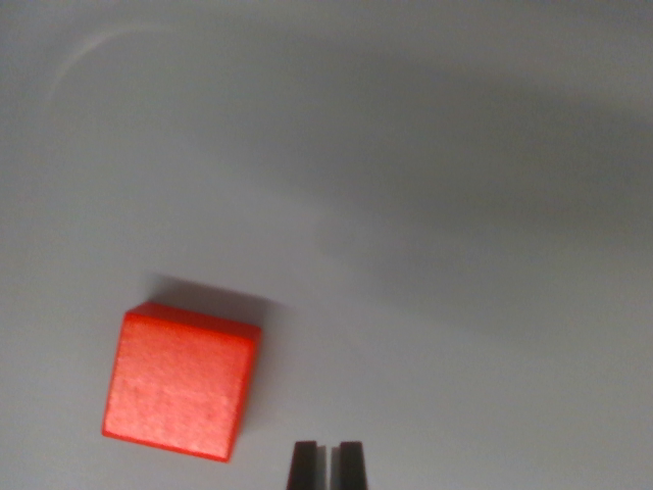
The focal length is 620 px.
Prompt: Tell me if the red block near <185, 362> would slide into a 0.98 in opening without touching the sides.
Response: no

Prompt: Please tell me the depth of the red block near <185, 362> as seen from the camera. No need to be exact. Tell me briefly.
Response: The red block near <185, 362> appears at a camera distance of 21 cm.

